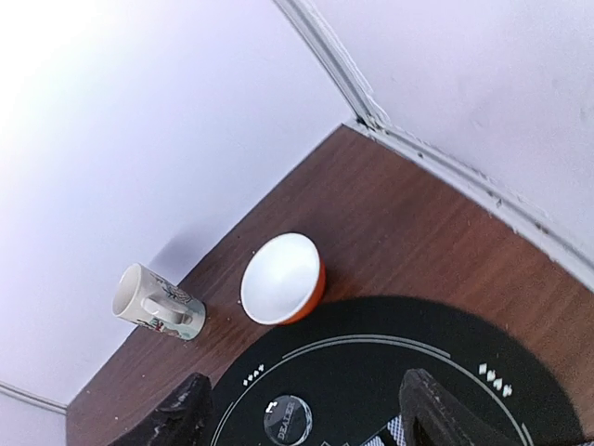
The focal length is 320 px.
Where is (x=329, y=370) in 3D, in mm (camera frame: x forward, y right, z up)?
(322, 31, -165)

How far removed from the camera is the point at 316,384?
0.321 m

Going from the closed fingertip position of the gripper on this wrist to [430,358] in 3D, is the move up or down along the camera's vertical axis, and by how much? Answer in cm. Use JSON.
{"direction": "down", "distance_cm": 7.8}

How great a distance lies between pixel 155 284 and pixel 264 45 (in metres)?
0.406

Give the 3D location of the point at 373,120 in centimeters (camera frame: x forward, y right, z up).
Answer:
(55.6, 13.4, 18.6)

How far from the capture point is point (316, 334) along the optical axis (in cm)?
35.8

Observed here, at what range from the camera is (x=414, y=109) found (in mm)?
427

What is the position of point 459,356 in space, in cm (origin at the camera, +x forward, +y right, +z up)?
(25.1, 14.8, -12.7)

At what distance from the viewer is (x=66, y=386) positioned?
2.076ft

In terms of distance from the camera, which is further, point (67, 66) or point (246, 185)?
point (246, 185)

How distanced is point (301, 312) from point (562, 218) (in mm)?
319

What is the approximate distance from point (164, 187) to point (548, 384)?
0.582m

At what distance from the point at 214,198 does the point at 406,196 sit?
0.332 meters

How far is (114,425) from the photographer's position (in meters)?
0.485

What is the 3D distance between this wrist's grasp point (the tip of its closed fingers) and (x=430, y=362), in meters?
0.227

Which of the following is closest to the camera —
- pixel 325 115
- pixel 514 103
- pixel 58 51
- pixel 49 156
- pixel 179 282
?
pixel 514 103

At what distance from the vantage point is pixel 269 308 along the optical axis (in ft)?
1.243

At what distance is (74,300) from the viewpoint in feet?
1.747

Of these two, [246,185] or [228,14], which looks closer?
[228,14]

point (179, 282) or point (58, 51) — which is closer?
point (58, 51)

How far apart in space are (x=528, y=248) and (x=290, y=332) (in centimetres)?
29.5

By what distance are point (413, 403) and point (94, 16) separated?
54.3 cm

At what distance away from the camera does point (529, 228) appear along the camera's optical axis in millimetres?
304

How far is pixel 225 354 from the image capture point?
42.5 cm

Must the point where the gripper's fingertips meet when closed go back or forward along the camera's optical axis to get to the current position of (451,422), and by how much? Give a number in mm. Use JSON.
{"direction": "back", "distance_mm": 34}

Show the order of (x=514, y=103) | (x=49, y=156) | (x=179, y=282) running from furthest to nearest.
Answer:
(x=179, y=282) > (x=49, y=156) > (x=514, y=103)

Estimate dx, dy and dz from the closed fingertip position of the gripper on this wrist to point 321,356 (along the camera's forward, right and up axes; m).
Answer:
(0.245, 0.021, -0.100)
